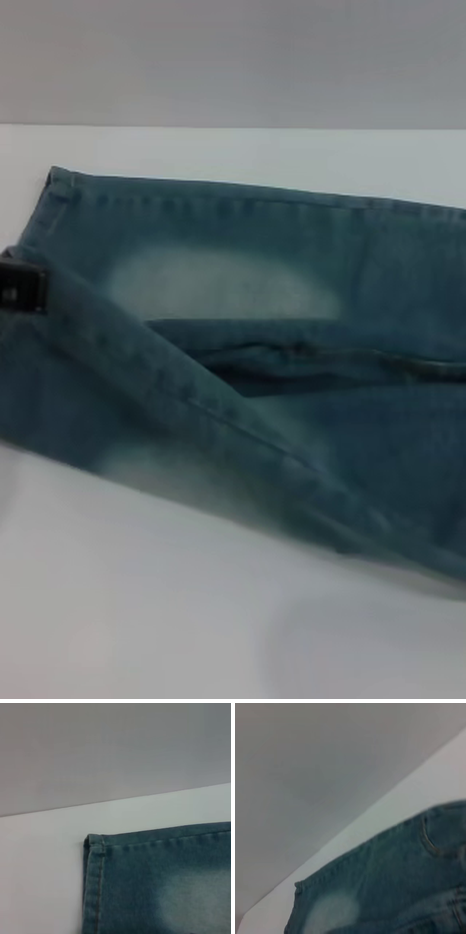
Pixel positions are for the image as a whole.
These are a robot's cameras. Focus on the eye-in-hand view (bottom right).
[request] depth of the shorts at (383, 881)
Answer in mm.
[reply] That's 414 mm.
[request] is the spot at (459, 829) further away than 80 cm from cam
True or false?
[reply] False
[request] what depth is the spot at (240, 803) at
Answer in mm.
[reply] Approximately 558 mm.
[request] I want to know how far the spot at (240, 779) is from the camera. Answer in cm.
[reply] 51.1 cm from the camera.
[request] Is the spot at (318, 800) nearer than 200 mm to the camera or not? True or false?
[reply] False
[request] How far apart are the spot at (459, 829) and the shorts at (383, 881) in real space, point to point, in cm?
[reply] Approximately 13.5 cm.
